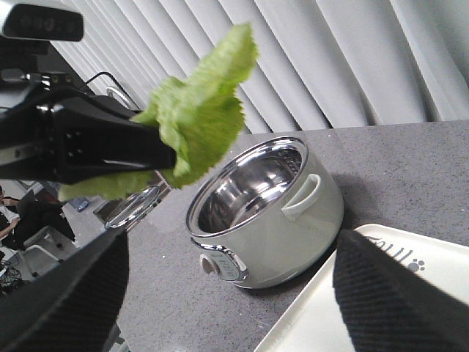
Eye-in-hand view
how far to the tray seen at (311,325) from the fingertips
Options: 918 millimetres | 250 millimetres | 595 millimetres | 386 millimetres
386 millimetres

